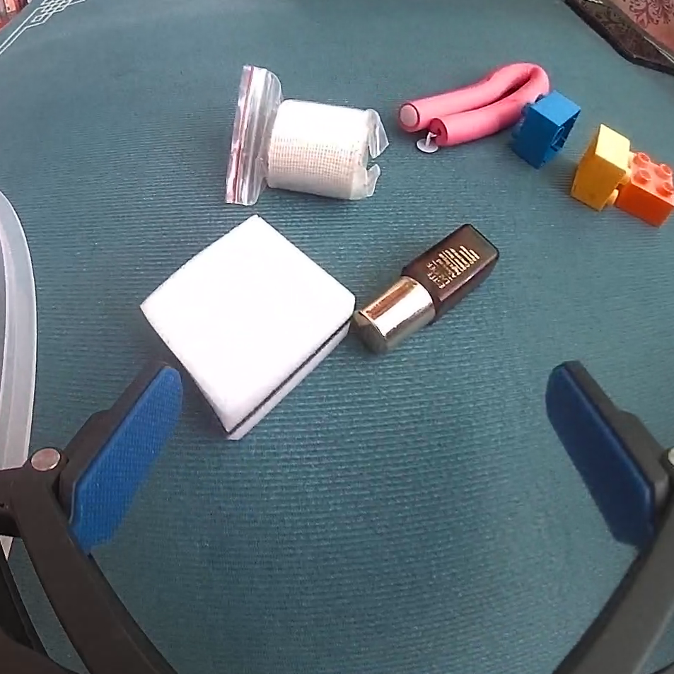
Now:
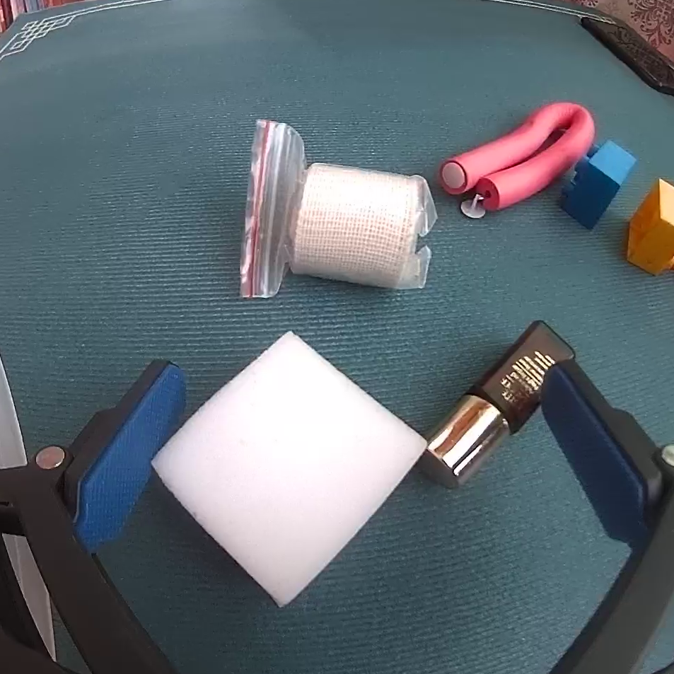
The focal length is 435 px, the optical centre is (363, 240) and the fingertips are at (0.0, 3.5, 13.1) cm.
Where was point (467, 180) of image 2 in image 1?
[420, 120]
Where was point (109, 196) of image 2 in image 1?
[120, 136]
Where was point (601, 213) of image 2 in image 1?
[545, 153]
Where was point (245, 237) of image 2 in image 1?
[231, 156]
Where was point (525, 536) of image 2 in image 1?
[452, 411]
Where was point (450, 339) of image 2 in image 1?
[395, 242]
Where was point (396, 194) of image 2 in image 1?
[351, 120]
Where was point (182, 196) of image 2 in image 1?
[183, 133]
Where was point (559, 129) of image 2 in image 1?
[516, 84]
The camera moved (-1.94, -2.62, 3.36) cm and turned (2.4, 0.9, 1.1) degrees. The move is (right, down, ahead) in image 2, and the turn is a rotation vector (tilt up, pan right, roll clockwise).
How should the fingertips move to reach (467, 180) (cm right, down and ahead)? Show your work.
Match in image 1: (420, 120)
Lens distortion: small
Without the rotation = (420, 120) rotated by (-2.4, -0.9, -1.1) degrees = (410, 139)
Shift in x = 410 - 467 = -57 px
Pixels from centre = 410 - 363 = 47 px
Depth = (focal length * move right - pixels from centre * move ahead) / shift = (435 * (-1.94) - 47 * 3.36) / (-57) = (-843.9 - 157.92) / (-57) = -1001.82 / (-57) = 17.6 cm
Right of the camera = (x - centre x) * depth / focal length = (467 - 363) * 17.6 / 435 = 4.2 cm
Down from the camera = (y - centre y) * depth / focal length = (180 - 240) * 17.6 / 435 = -2.4 cm
Offset = (right, down, depth) - fingertips = (4.2, -2.4, 17.6) - (0.0, 3.5, 13.1) = (4.2, -5.9, 4.5) cm
Between the fingers? no
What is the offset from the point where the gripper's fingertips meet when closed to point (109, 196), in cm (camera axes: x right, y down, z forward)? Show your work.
Match in image 1: (120, 136)
Lens distortion: too large to triangulate
Depth ~ 17.3 cm
Right of the camera ~ -11.5 cm
Down from the camera ~ -2.0 cm
Offset = (right, down, depth) - fingertips = (-11.5, -2.0, 17.3) - (0.0, 3.5, 13.1) = (-11.5, -5.5, 4.2) cm
Between the fingers? no
